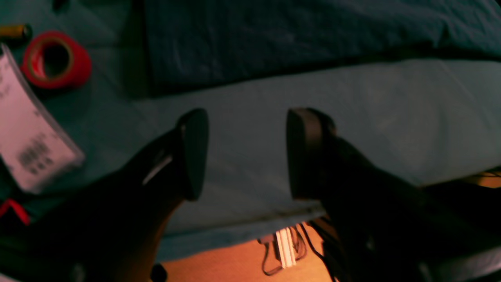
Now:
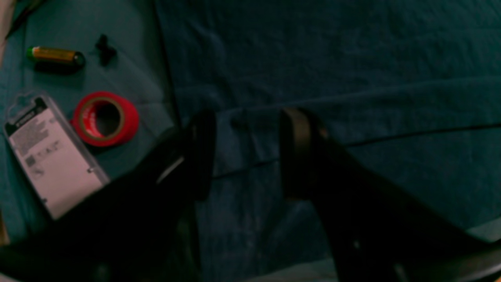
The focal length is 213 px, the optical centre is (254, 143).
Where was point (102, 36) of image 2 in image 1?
out of view
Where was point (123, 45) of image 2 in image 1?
out of view
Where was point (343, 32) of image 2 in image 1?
out of view
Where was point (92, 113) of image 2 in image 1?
[40, 55]
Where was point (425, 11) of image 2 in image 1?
out of view
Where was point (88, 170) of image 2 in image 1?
[35, 113]
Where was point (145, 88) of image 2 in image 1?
[97, 33]
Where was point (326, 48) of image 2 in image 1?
out of view
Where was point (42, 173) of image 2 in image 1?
out of view
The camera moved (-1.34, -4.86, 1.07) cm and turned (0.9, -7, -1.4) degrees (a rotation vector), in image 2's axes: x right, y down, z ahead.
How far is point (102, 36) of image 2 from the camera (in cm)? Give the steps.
Match in image 1: out of view, so can't triangulate
Estimated depth ≈ 19.6 cm
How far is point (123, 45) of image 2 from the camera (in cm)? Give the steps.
Match in image 1: out of view, so can't triangulate
Estimated depth ≈ 19.8 cm
